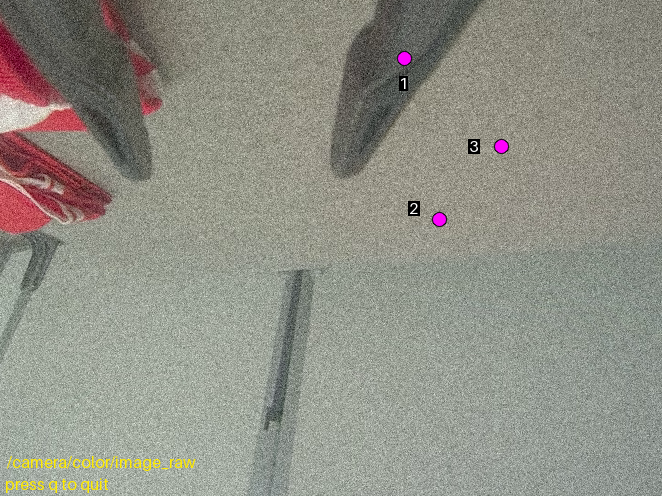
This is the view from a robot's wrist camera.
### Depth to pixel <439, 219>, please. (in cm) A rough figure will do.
35

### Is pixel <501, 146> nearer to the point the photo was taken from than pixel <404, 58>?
no

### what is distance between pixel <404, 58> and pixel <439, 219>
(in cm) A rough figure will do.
28

